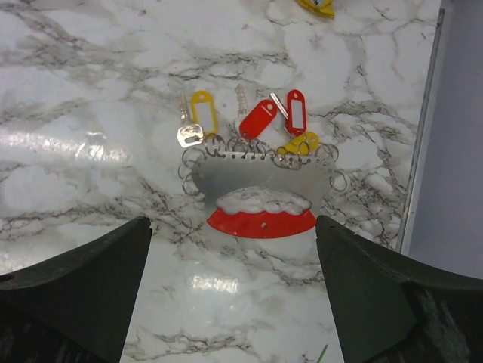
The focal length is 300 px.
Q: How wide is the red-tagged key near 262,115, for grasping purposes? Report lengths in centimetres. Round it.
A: 2 centimetres
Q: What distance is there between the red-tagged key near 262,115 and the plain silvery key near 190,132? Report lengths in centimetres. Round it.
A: 8 centimetres
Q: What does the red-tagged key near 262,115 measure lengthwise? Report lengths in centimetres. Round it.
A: 5 centimetres
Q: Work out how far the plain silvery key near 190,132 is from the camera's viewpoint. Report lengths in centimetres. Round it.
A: 30 centimetres
